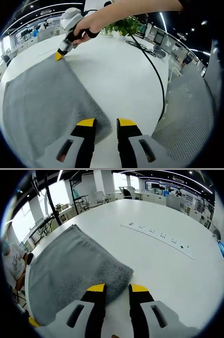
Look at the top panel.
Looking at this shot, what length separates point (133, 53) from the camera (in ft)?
1.373

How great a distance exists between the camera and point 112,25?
1.751 ft

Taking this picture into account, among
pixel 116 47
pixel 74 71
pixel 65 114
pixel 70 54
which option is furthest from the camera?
pixel 116 47

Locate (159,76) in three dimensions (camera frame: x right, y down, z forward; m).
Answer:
(0.242, -0.044, 0.295)

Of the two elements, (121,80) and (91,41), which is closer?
(121,80)

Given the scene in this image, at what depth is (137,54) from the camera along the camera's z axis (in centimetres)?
41.9

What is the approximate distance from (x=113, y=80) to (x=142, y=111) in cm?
11.4

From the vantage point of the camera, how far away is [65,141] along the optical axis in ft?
0.150

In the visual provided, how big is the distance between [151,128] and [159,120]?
4.2cm

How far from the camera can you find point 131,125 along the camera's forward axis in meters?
0.086

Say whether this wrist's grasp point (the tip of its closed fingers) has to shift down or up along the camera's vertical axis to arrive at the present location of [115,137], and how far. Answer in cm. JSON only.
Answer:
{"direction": "down", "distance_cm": 4.5}

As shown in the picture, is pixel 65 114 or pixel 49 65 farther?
pixel 49 65

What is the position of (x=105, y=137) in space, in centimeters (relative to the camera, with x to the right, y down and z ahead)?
(-0.7, 9.3, 10.9)

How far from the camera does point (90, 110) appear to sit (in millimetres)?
140

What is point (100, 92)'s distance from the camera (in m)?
0.175

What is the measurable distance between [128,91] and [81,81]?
0.125 meters

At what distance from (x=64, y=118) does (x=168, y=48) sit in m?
6.615

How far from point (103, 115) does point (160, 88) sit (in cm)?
23.2

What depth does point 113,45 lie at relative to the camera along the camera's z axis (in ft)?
1.467

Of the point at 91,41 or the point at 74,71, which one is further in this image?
the point at 91,41

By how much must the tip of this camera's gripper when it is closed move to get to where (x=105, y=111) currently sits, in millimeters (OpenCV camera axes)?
(-5, 3, 20)

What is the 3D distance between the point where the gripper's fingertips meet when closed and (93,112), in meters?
0.033

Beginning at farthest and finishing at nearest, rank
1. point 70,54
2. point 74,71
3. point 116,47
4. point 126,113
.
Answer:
point 116,47, point 70,54, point 74,71, point 126,113

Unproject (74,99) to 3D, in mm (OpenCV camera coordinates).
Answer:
(-75, 32, 148)

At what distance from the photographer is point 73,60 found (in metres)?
0.248

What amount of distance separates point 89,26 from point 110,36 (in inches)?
24.52

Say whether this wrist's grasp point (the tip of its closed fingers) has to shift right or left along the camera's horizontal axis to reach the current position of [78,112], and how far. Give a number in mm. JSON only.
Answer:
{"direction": "left", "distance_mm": 57}
